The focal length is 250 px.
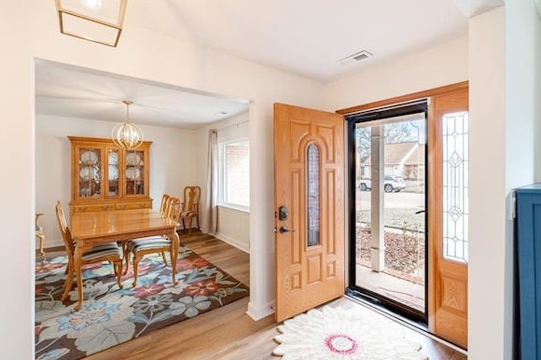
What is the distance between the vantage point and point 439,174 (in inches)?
83.1

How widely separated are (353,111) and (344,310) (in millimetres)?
2127

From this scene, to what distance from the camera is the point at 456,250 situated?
2.07m

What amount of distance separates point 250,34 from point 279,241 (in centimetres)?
179

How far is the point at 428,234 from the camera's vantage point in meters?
2.20

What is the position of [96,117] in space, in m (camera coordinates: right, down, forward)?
(-3.30, -1.20, 4.82)

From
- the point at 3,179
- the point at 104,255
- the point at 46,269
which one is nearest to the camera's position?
the point at 3,179

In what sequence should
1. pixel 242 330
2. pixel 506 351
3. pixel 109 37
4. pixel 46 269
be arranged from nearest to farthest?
pixel 506 351, pixel 109 37, pixel 242 330, pixel 46 269

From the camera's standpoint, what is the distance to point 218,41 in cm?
205

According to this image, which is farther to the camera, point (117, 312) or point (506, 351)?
point (117, 312)

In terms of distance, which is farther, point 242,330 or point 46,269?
point 46,269

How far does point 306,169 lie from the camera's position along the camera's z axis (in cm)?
254

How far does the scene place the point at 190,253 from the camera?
4482 millimetres

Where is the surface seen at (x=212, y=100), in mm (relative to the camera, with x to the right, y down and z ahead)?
(-840, -1164, 3627)

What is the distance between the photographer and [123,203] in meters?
5.11

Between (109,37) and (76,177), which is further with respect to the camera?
(76,177)

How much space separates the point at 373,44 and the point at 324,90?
1.00m

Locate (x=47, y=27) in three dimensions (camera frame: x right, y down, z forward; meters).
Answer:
(-1.37, -0.94, 1.56)

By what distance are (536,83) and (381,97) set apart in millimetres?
1120

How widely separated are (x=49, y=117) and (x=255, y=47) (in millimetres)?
4720

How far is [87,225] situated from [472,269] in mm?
3839

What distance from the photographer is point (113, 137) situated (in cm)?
488

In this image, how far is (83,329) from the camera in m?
2.34
